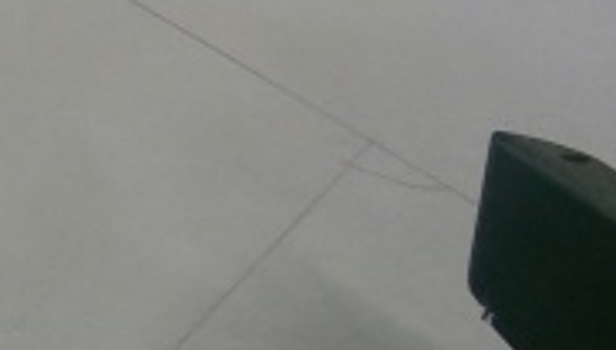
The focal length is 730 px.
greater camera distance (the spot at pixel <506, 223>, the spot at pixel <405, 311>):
spot at pixel <405, 311>
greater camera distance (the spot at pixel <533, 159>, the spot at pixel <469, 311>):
spot at pixel <469, 311>
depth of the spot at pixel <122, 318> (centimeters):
13.3
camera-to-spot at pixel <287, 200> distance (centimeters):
14.8
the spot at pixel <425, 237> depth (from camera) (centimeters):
14.5
